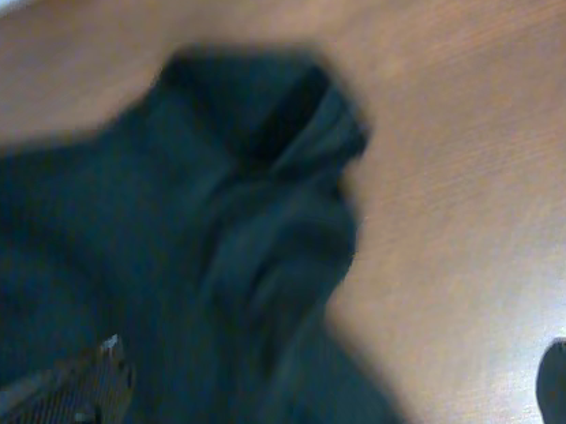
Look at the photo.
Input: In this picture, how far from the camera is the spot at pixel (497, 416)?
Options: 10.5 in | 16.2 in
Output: 10.5 in
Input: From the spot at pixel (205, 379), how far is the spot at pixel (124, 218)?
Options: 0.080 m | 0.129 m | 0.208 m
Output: 0.129 m
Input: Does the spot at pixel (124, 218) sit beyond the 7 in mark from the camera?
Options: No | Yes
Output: Yes
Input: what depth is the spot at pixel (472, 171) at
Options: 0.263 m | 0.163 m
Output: 0.263 m
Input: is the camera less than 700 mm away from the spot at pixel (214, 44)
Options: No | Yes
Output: Yes
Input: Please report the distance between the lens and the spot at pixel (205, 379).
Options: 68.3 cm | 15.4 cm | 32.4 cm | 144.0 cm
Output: 32.4 cm
